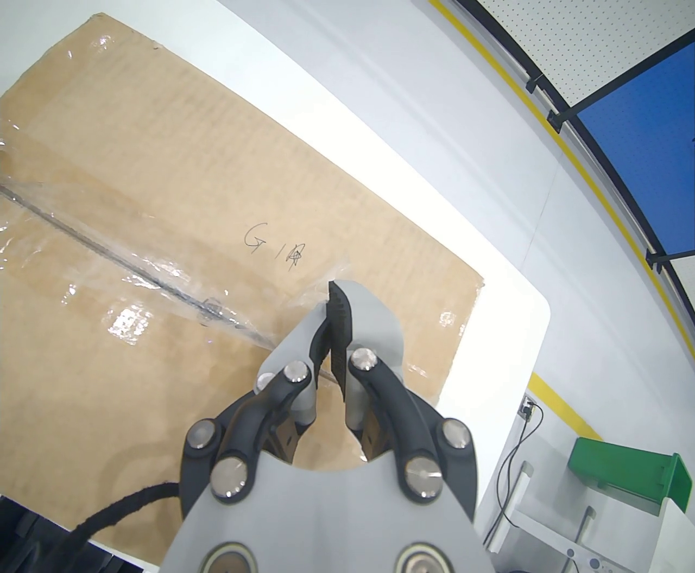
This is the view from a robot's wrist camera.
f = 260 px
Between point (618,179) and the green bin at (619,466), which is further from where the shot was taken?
Point (618,179)
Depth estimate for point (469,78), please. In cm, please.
145.1 centimeters
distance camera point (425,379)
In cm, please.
17.5 centimeters
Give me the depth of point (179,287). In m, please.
0.136 meters
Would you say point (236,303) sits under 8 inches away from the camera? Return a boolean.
True
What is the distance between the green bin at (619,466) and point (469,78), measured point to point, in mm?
2211 millimeters
